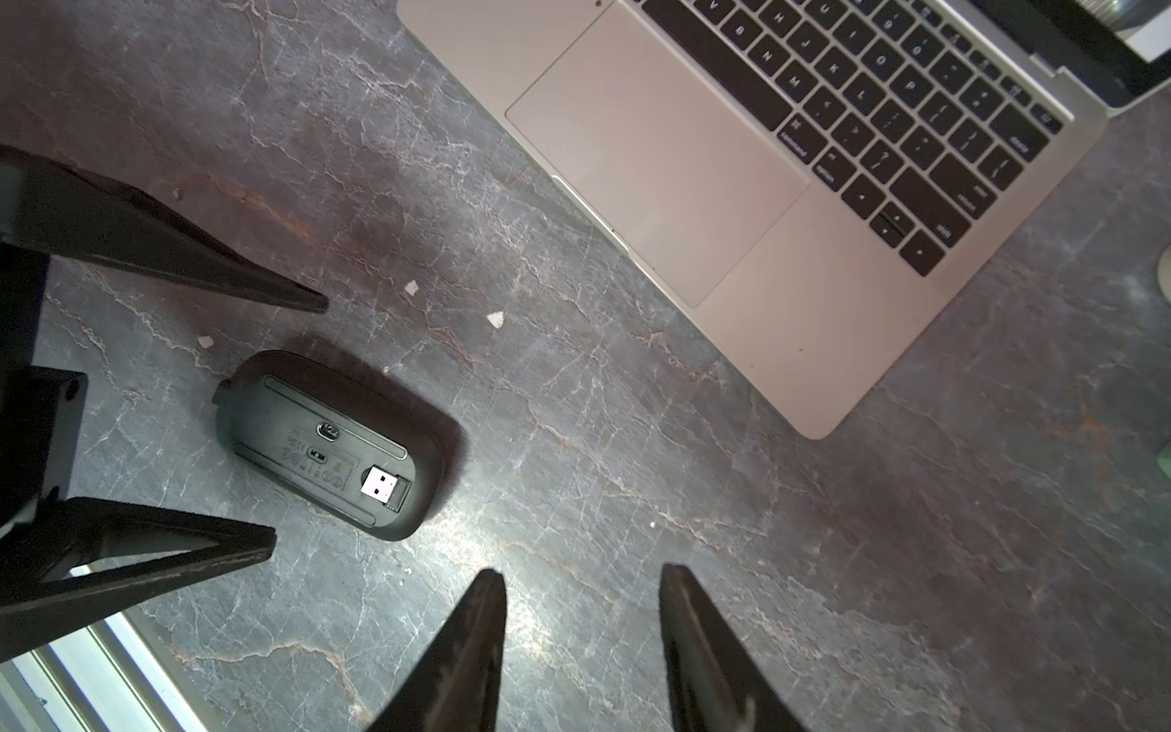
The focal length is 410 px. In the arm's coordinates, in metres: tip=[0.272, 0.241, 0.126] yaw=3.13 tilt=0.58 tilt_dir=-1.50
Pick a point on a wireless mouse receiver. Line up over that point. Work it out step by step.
Wireless mouse receiver: pixel (385, 487)
Going straight down, the gripper lands at: (593, 491)
Offset right in the picture ≈ -0.094 m
Offset up in the picture ≈ 0.005 m
Picture right, in the arm's axes = (cos(yaw), sin(yaw)) = (cos(3.13), sin(3.13)) = (-1.000, 0.012)
Picture up, in the arm's axes = (-sin(yaw), cos(yaw)) = (-0.012, -1.000)
Move = offset right × picture right + offset up × picture up = -0.094 × (-1.000, 0.012) + 0.005 × (-0.012, -1.000) = (0.094, -0.006) m
Goal = tip + move = (0.272, 0.241) + (0.094, -0.006) = (0.366, 0.235) m
Length of the move = √(0.094² + (-0.006)²) = 0.094 m
Lined up to begin with (within 0.02 m)? 0.094 ≥ 0.02, so no
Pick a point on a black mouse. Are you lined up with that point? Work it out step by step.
Black mouse: pixel (303, 438)
Going straight down, the gripper lands at: (593, 491)
Offset right in the picture ≈ -0.133 m
Offset up in the picture ≈ 0.025 m
Picture right, in the arm's axes = (cos(yaw), sin(yaw)) = (cos(3.13), sin(3.13)) = (-1.000, 0.012)
Picture up, in the arm's axes = (-sin(yaw), cos(yaw)) = (-0.012, -1.000)
Move = offset right × picture right + offset up × picture up = -0.133 × (-1.000, 0.012) + 0.025 × (-0.012, -1.000) = (0.133, -0.027) m
Goal = tip + move = (0.272, 0.241) + (0.133, -0.027) = (0.405, 0.214) m
Length of the move = √(0.133² + (-0.027)²) = 0.136 m
Lined up (within 0.02 m)? 0.136 ≥ 0.02, so no
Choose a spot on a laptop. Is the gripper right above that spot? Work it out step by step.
Laptop: pixel (664, 159)
Going straight down, the gripper lands at: (593, 491)
Offset right in the picture ≈ 0.036 m
Offset up in the picture ≈ 0.158 m
Picture right, in the arm's axes = (cos(yaw), sin(yaw)) = (cos(3.13), sin(3.13)) = (-1.000, 0.012)
Picture up, in the arm's axes = (-sin(yaw), cos(yaw)) = (-0.012, -1.000)
Move = offset right × picture right + offset up × picture up = 0.036 × (-1.000, 0.012) + 0.158 × (-0.012, -1.000) = (-0.038, -0.158) m
Goal = tip + move = (0.272, 0.241) + (-0.038, -0.158) = (0.234, 0.083) m
Length of the move = √((-0.038)² + (-0.158)²) = 0.163 m
Lined up (within 0.02 m)? 0.163 ≥ 0.02, so no
